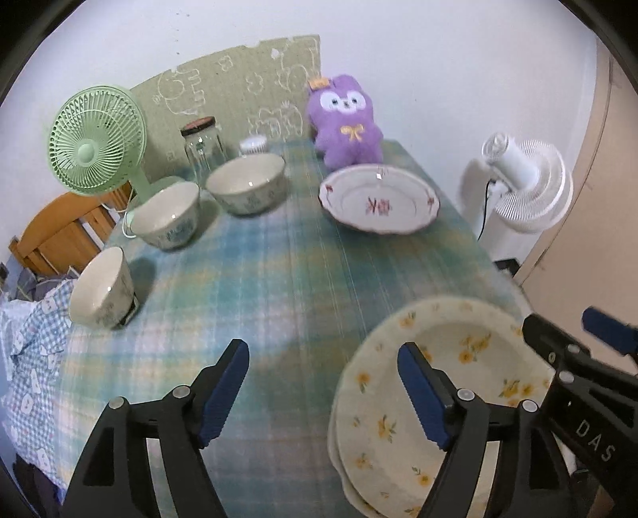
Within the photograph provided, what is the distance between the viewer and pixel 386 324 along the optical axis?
199mm

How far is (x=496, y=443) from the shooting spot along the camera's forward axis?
0.13 metres

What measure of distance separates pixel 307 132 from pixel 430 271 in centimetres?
44.1

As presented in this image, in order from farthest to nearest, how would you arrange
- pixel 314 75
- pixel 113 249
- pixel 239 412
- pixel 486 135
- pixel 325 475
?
pixel 486 135 > pixel 314 75 > pixel 113 249 > pixel 239 412 > pixel 325 475

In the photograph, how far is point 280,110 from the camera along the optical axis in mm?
456

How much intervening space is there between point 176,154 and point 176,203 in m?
0.27

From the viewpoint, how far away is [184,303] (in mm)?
278

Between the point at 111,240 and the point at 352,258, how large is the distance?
510 millimetres

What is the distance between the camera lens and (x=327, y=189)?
1.139 ft

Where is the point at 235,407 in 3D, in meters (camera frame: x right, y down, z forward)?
(-0.082, 0.124, 0.200)

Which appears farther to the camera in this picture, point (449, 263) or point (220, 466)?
point (449, 263)

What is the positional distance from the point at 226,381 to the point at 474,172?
84.6cm

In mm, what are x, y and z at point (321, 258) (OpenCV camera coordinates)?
(1, -23, 304)

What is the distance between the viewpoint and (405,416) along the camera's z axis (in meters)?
0.17

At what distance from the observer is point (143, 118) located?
25.5 centimetres

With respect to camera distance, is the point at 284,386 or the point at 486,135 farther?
the point at 486,135

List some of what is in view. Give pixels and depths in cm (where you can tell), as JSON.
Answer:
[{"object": "small white cup", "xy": [253, 146], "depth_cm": 39.5}, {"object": "glass jar", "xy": [201, 146]}, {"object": "checked cloth", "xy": [28, 359]}, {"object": "purple plush", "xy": [345, 120], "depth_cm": 38.6}, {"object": "green fan", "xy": [98, 140]}]

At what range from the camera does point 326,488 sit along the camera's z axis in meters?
0.15
